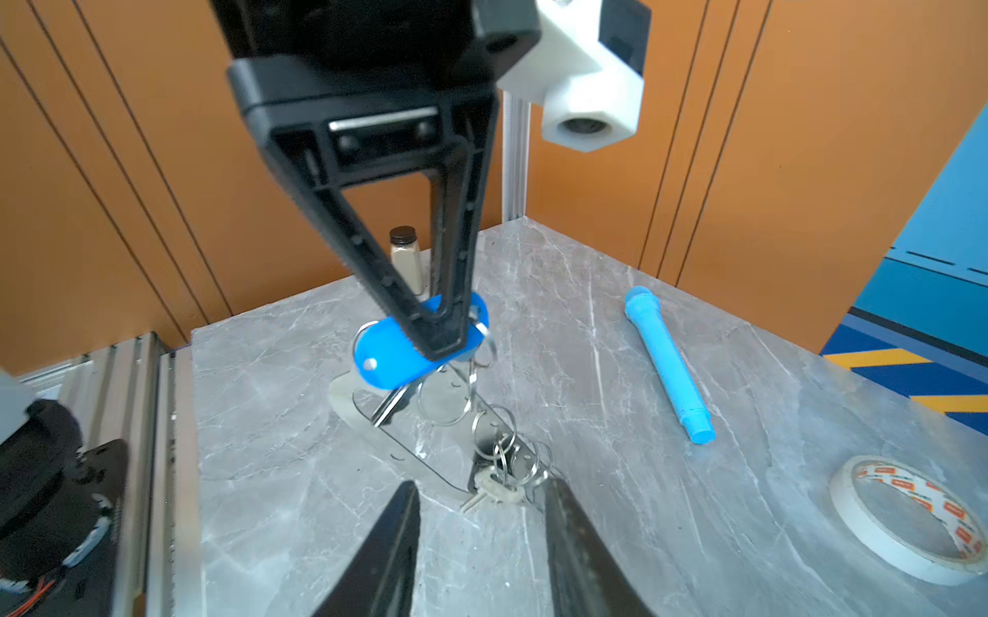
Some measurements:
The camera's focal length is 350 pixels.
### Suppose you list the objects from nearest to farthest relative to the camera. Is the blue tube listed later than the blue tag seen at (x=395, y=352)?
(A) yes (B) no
A

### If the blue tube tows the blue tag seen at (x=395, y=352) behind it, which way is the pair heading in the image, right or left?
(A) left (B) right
B

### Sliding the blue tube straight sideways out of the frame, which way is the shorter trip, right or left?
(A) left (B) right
B

